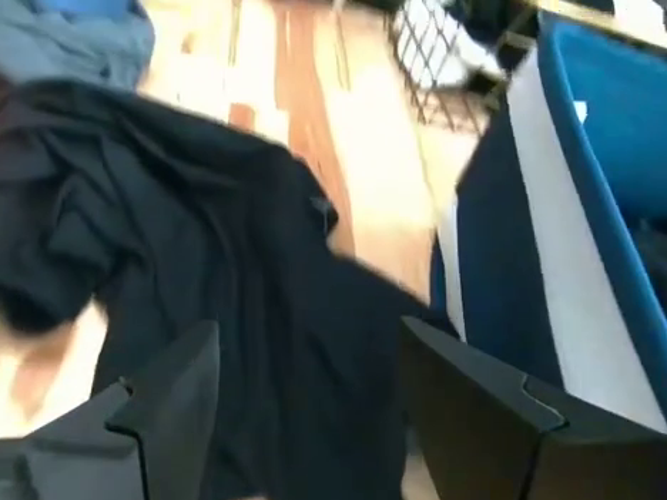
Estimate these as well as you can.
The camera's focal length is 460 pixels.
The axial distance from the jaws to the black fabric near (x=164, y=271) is 110 millimeters.
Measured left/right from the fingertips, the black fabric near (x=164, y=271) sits 62 millimeters to the left.
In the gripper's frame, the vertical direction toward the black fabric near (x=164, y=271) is down.
